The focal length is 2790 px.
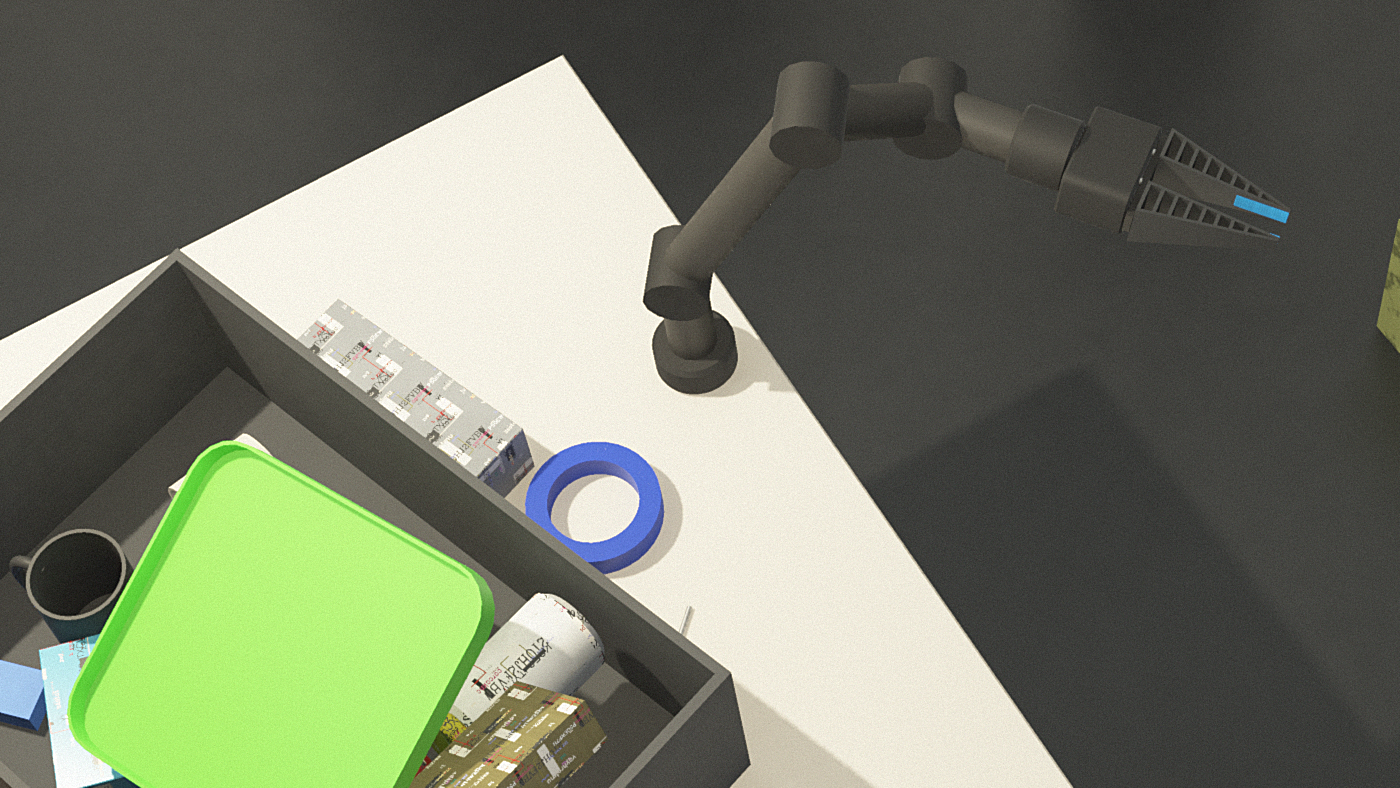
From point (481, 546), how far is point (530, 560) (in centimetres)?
8.7

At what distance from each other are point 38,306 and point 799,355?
0.97 m

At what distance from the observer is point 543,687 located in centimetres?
207.1

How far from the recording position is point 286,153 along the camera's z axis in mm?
3615

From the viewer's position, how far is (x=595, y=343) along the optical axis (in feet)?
7.79

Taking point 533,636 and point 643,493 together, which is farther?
point 643,493

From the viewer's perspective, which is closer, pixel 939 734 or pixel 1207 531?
pixel 939 734

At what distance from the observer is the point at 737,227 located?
213.5cm

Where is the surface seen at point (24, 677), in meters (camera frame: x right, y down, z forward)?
(-0.542, 0.227, 2.238)

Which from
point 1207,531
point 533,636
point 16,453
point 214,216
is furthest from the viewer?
point 214,216

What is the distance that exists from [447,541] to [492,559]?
6.9 cm

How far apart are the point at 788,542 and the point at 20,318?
1584 mm

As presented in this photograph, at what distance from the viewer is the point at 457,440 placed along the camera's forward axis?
7.431 ft

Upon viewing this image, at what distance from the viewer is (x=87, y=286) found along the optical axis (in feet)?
11.61

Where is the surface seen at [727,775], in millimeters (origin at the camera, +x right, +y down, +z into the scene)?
(21, 292, 2137)

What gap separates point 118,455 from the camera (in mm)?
2345

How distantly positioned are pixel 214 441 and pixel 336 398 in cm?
19.4

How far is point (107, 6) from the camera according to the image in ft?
12.37

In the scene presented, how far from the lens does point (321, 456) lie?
234.2 cm

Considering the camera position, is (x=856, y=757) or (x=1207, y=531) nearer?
(x=856, y=757)

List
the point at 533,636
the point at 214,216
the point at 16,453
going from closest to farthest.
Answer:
the point at 533,636 < the point at 16,453 < the point at 214,216

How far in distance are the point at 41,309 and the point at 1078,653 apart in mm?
1376

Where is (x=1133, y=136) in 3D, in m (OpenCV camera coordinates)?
(0.326, -0.194, 2.100)
